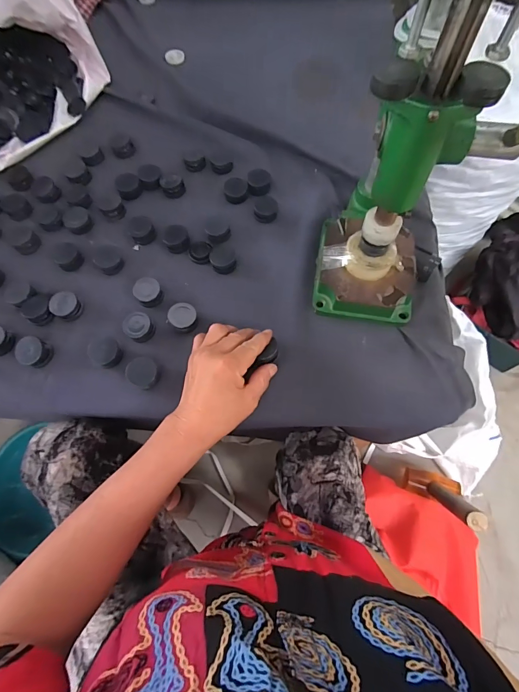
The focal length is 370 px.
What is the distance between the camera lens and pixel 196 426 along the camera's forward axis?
13.51 inches

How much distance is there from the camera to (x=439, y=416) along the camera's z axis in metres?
0.399

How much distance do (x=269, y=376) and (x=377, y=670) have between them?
0.817 ft

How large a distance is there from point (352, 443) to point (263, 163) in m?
0.429

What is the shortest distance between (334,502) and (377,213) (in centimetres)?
32.2

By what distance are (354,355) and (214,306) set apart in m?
0.181

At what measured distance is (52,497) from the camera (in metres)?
0.406

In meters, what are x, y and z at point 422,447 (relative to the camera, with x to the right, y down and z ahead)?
(0.313, 0.195, 0.705)

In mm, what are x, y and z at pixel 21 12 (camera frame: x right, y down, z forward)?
(-337, -474, 521)

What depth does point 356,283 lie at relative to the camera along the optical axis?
432mm

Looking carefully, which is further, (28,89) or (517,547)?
(517,547)

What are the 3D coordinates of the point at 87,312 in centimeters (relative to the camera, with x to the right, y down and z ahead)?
(-21.1, -4.1, 45.0)

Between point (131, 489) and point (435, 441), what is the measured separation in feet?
1.932

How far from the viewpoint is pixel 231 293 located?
18.51 inches

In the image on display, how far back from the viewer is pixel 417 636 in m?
0.243

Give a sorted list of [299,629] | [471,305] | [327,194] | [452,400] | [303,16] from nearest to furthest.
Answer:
[299,629] < [452,400] < [327,194] < [303,16] < [471,305]

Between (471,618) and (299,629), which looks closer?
(299,629)

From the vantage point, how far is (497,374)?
0.929 meters

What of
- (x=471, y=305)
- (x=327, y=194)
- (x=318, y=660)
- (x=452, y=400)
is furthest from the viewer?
(x=471, y=305)

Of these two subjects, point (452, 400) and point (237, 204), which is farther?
point (237, 204)

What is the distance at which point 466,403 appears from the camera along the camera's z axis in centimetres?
41.0

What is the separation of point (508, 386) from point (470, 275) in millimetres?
294

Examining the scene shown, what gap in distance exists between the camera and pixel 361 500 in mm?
441
